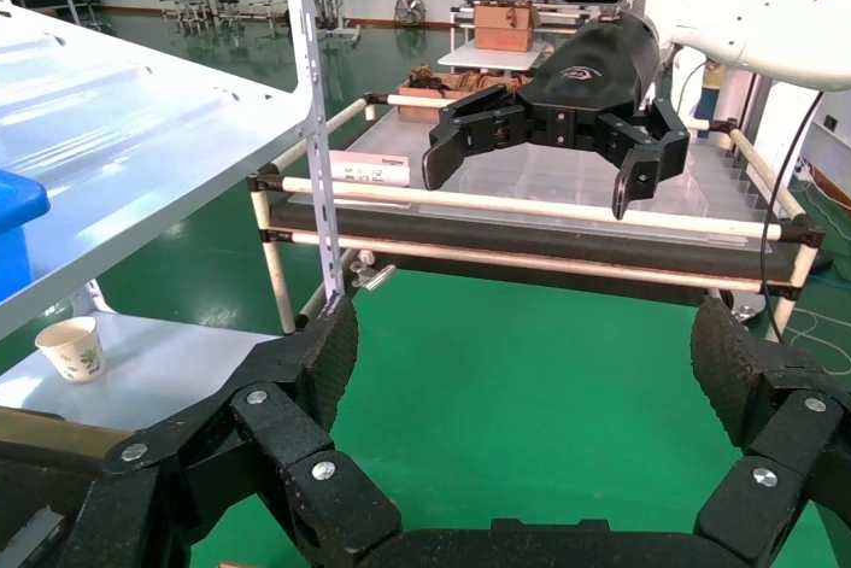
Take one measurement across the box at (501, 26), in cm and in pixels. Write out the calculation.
Real span: about 33.4 cm
Edge pixels: (474, 26), (532, 28)
Apparent span = sqrt((532 - 474)^2 + (28 - 26)^2) = 58 px
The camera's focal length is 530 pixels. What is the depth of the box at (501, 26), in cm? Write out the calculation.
Depth = focal length * real span / apparent span = 530 * 33.4 / 58 = 305.2 cm
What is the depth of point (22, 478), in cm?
57.9
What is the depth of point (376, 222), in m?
1.040
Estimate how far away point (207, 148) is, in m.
0.526
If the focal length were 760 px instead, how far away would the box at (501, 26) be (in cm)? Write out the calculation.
Depth = focal length * real span / apparent span = 760 * 33.4 / 58 = 437.7 cm
